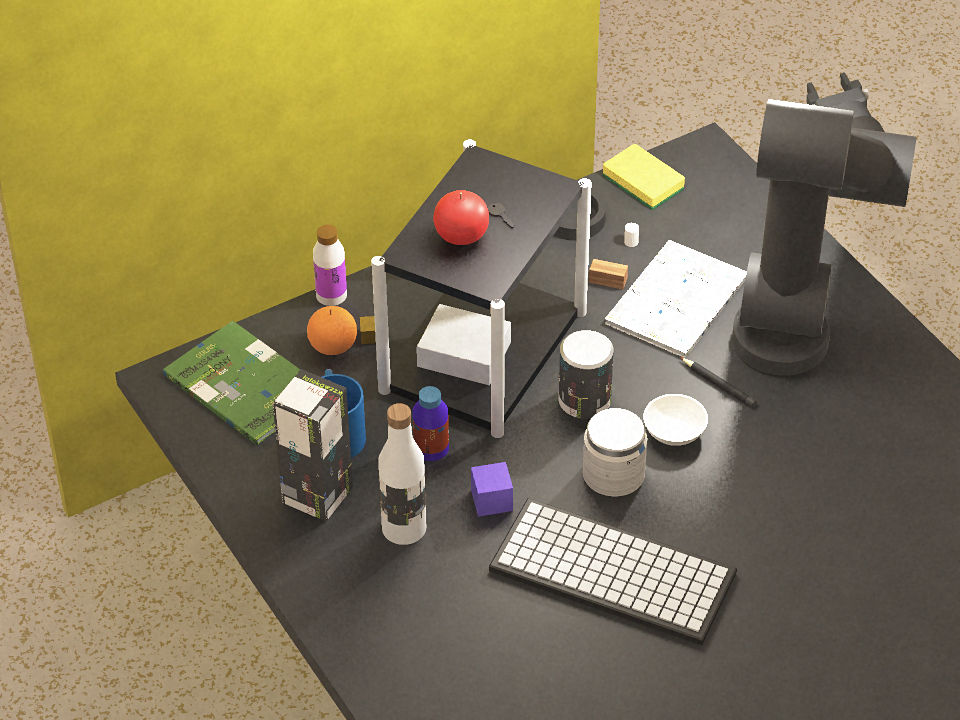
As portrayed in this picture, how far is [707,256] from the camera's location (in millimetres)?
3567

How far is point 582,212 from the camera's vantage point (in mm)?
3346

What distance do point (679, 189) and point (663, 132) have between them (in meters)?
1.15

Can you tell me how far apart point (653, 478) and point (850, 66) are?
1.91 m

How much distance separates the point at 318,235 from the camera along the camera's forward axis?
11.262 feet

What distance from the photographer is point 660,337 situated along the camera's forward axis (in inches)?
135.91

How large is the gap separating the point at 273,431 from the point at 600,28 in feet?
6.38

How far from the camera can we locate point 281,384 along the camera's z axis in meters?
3.39

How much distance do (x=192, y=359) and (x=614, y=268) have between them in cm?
63.3

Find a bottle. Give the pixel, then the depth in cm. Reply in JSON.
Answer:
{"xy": [431, 424], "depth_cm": 325.1}

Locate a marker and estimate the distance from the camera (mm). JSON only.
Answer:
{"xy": [721, 383], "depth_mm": 3390}

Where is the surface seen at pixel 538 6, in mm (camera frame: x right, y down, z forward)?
(96, -581, 3932)

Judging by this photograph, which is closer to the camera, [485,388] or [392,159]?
[485,388]

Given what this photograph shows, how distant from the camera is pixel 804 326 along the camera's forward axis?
3.35m

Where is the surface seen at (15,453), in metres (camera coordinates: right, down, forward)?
(-0.820, 0.165, 4.221)

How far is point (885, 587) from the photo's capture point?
3.15 m

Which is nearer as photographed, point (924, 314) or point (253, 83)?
point (253, 83)

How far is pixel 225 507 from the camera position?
325.0cm

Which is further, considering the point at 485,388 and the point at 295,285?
the point at 295,285
